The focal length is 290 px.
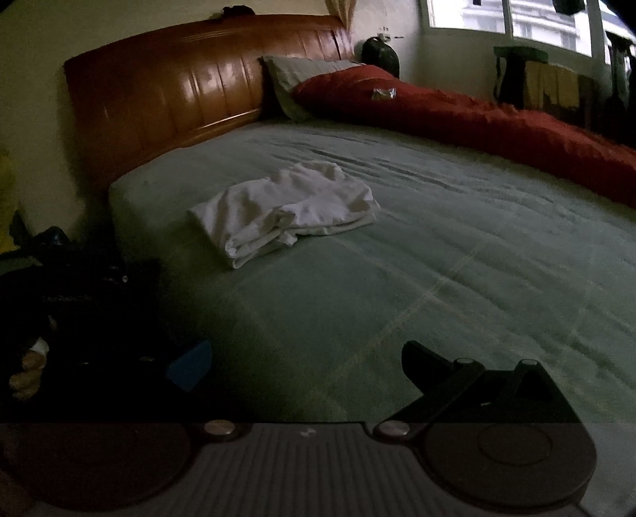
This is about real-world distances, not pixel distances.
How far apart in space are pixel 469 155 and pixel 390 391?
66.5cm

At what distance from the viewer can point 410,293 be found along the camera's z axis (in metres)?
0.290

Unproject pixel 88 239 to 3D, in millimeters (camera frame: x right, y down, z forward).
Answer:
(-935, -147, 1021)

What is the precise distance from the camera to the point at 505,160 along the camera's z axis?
0.599 meters

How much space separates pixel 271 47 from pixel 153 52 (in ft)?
1.959

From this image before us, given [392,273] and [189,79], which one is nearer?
[392,273]

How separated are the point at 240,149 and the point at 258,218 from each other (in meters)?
0.568

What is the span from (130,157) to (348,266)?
1.064 meters

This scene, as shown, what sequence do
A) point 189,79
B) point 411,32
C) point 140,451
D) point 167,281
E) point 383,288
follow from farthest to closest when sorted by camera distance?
point 411,32 → point 189,79 → point 167,281 → point 383,288 → point 140,451

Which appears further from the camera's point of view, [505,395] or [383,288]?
[383,288]

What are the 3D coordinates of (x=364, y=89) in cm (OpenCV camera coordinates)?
(21.1, -67.7, 93.3)

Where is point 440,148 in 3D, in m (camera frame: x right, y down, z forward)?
(0.347, -0.325, 0.673)

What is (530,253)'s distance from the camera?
0.312 meters

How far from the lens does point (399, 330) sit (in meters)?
0.258

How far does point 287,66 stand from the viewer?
1.143m

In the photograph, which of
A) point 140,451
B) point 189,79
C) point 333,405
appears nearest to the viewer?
point 140,451

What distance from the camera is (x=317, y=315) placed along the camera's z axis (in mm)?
285

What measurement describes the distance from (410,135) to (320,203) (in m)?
0.590

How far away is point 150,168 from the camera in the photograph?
86.6cm

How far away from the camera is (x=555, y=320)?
0.227m

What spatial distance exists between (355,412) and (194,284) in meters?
0.250

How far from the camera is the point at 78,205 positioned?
3.100ft

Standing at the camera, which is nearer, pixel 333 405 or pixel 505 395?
pixel 505 395
